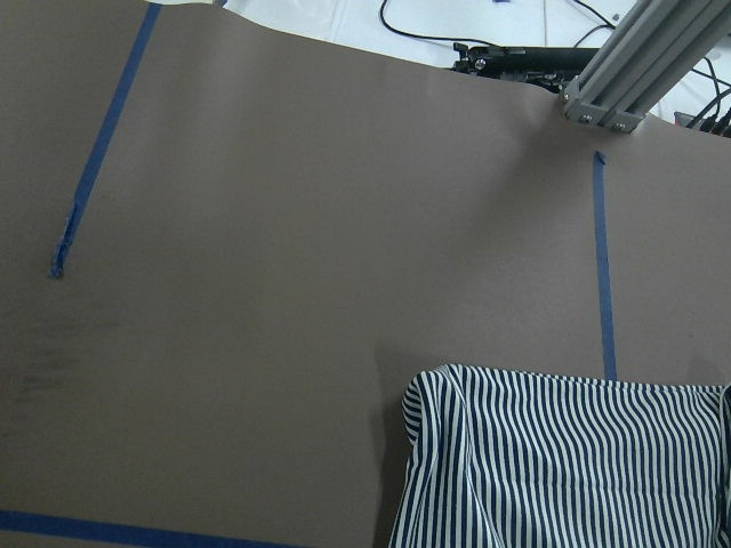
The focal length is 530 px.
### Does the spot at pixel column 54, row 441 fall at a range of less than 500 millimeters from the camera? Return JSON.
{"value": true}

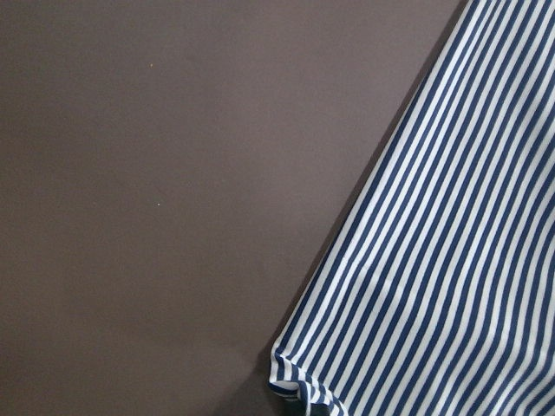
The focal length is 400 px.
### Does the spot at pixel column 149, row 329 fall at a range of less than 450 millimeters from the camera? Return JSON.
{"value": true}

